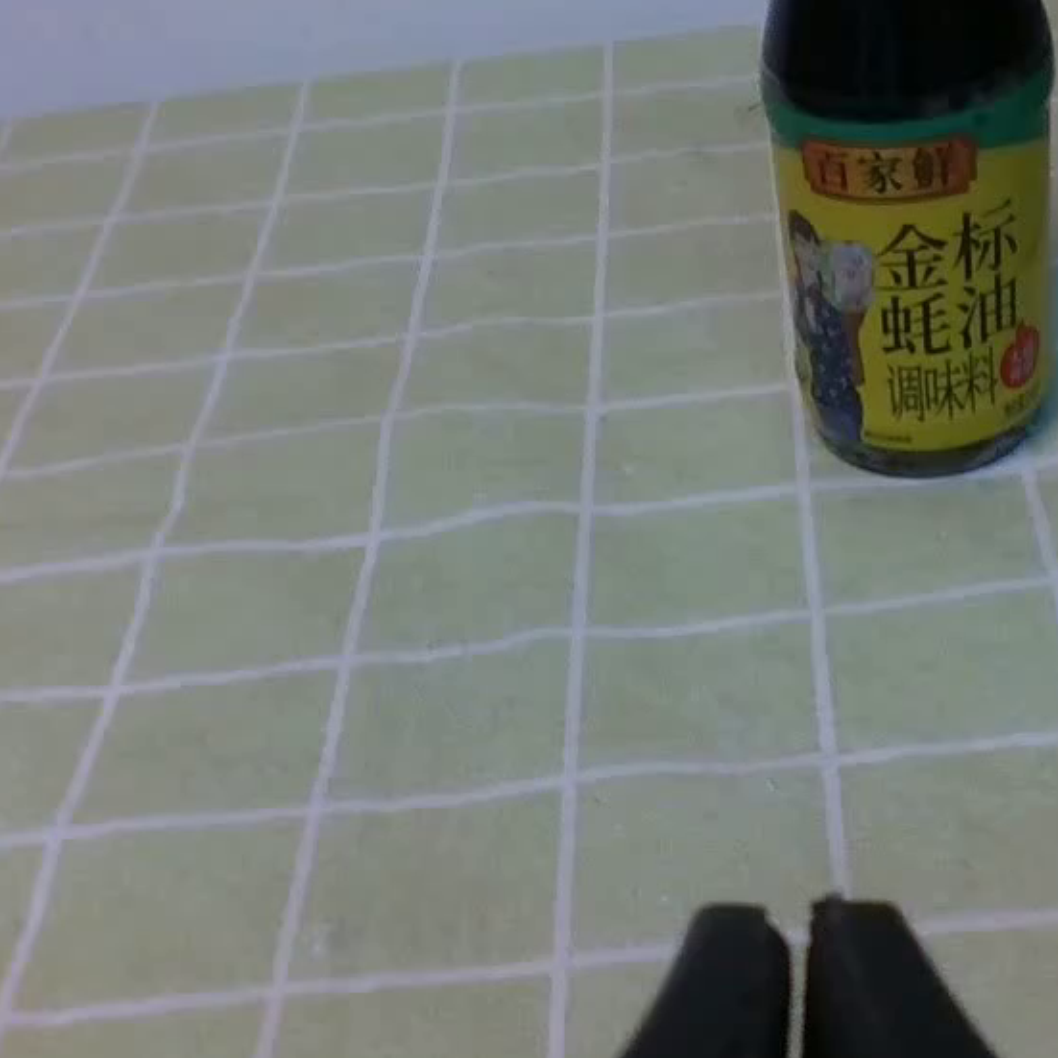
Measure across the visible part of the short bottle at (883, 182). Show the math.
Actual span ≈ 5.3 cm
Edges: (776, 182), (1049, 182)
Span in the image = 1049 − 776 = 273 px
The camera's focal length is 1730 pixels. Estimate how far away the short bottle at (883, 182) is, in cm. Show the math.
Distance from the camera = focal length × actual span / span in the image = 1730 × 5.3 / 273 = 33.6 cm
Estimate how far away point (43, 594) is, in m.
0.38
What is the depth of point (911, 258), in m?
0.33
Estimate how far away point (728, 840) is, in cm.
30.4
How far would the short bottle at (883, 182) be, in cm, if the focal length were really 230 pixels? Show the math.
Distance from the camera = focal length × actual span / span in the image = 230 × 5.3 / 273 = 4.5 cm
